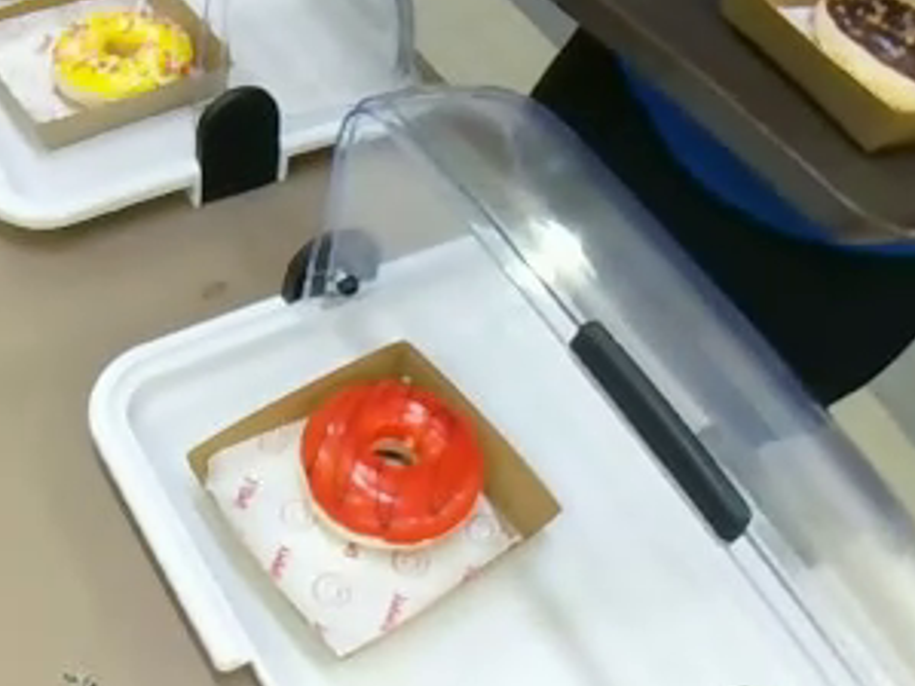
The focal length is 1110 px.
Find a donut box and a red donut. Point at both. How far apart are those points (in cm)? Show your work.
Donut box: pixel (356, 592), depth ≈ 52.9 cm
Red donut: pixel (390, 454), depth ≈ 54.6 cm
Offset across the image ≈ 6.8 cm
Depth offset = 54.6 - 52.9 = 1.7 cm
Straight-line distance = sqrt(offset across the image^2 + depth offset^2) = sqrt(6.8^2 + 1.7^2) = 7.0 cm
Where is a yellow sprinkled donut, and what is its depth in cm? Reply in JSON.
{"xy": [123, 53], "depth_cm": 70.1}
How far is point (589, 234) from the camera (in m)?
0.456
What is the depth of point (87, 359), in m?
0.591
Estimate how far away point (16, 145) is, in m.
0.667
